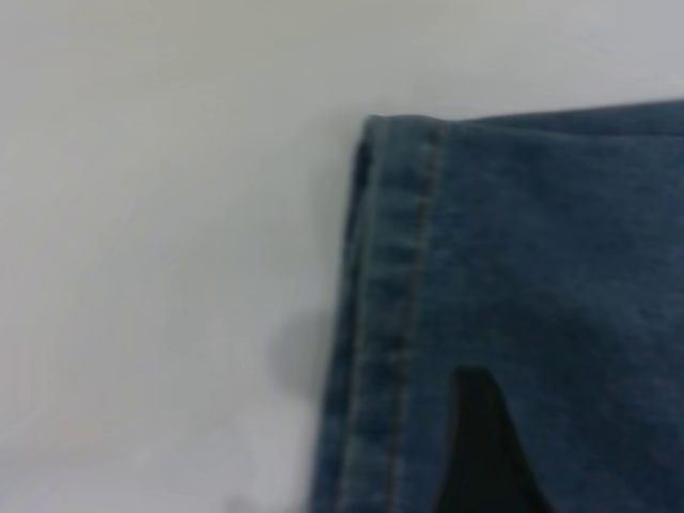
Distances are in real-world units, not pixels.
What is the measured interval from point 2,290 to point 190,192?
0.063 metres

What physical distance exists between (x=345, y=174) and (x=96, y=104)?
87mm

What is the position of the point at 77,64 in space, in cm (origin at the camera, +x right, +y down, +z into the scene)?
(-9.3, -6.8, 22.5)

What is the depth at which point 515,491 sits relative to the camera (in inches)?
3.34

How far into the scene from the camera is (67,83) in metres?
0.223

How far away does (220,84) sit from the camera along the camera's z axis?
222mm

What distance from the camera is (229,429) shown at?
18.3 cm

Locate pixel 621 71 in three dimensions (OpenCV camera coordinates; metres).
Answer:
(0.092, -0.065, 0.223)

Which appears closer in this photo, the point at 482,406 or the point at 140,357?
the point at 482,406

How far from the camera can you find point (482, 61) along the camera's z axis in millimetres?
225

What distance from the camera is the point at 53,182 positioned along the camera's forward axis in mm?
210

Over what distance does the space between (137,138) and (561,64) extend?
0.472 ft

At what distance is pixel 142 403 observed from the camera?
0.608ft

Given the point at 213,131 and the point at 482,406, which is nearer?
the point at 482,406

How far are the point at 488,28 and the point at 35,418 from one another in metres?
0.191

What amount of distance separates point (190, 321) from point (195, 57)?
0.094 m

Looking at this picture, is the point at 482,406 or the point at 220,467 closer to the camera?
the point at 482,406

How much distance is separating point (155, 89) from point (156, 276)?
0.220 ft

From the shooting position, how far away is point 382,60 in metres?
0.225

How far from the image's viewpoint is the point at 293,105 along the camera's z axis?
21.9cm

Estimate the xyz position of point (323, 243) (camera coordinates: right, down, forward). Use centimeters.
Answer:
(-0.8, -0.7, 20.2)
